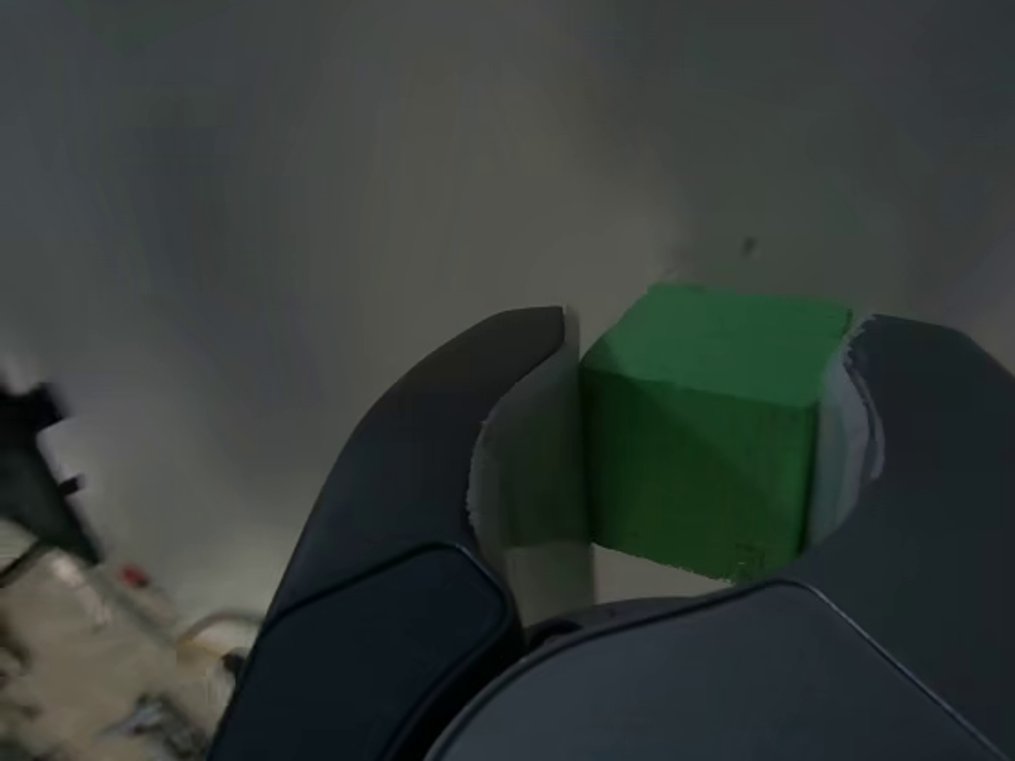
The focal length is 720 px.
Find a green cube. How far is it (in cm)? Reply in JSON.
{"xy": [708, 427], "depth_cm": 10.4}
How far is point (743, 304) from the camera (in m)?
0.122
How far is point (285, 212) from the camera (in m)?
0.212
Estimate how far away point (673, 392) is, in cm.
10.4
